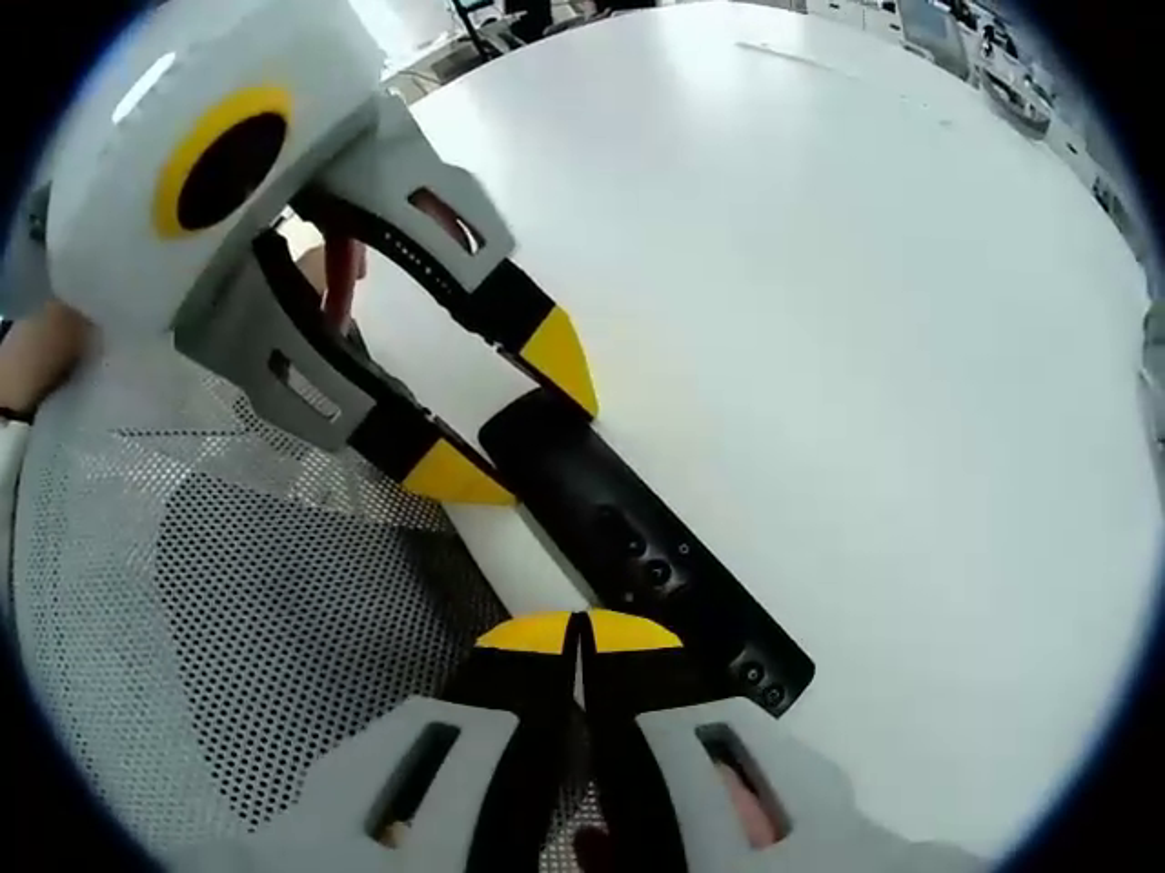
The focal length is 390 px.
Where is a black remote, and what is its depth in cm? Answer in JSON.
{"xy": [645, 564], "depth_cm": 12.5}
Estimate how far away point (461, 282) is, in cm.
10.1
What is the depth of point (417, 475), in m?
0.125
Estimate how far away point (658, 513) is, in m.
0.133
